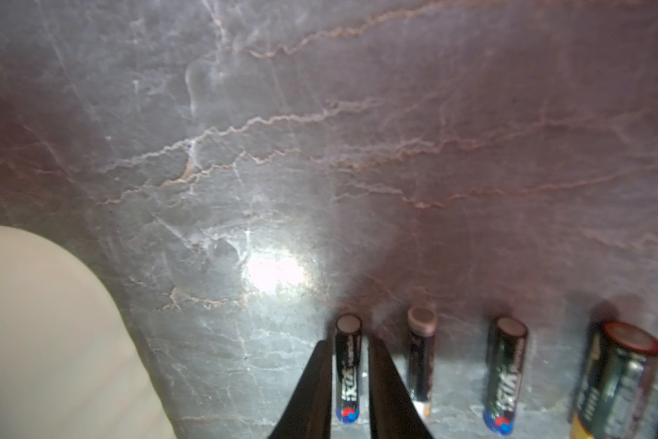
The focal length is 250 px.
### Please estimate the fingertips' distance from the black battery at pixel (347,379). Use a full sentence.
The separation between the fingertips and the black battery at pixel (347,379) measures 0.8 cm.

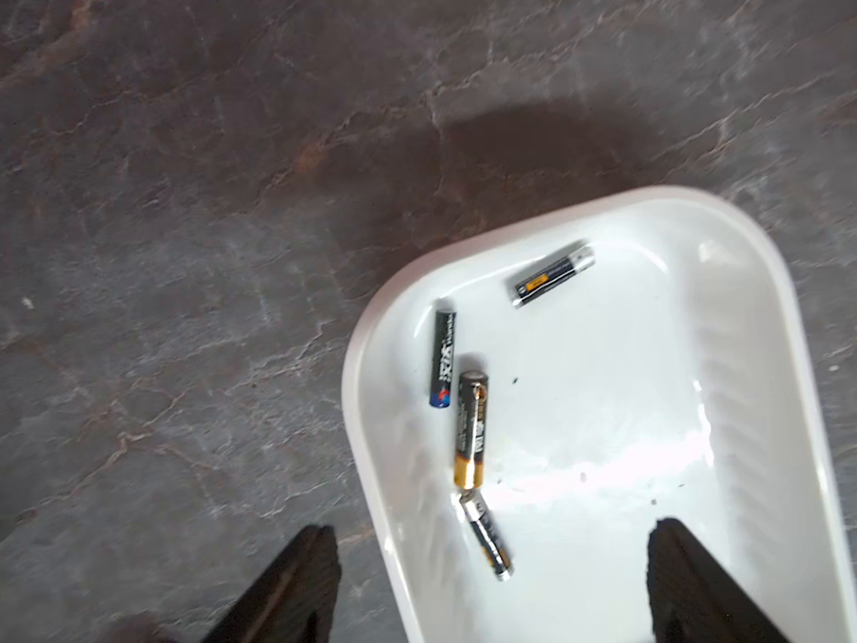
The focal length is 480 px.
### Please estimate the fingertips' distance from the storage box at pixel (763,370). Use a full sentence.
The separation between the fingertips and the storage box at pixel (763,370) measures 14.3 cm.

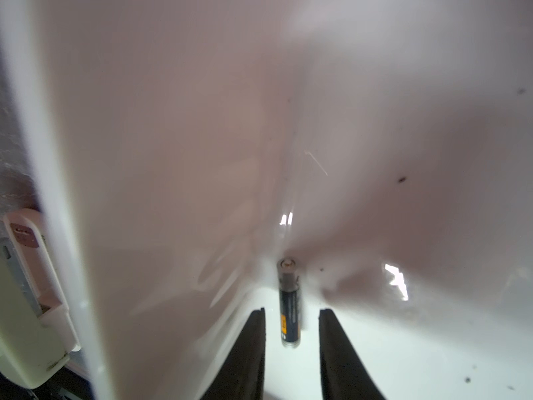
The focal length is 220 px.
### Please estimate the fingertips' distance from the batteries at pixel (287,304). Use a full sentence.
The separation between the fingertips and the batteries at pixel (287,304) measures 0.9 cm.

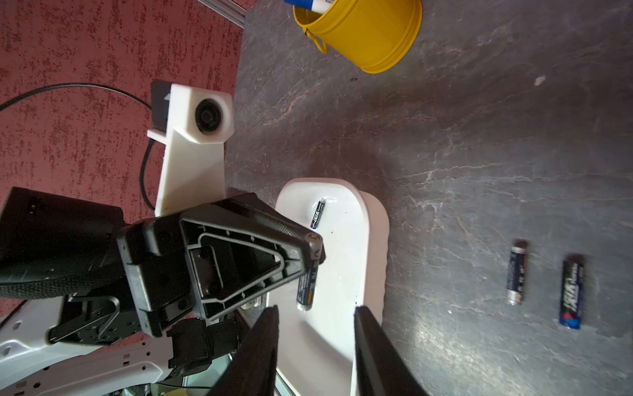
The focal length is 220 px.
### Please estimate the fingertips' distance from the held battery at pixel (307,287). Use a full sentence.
The separation between the fingertips and the held battery at pixel (307,287) measures 2.8 cm.

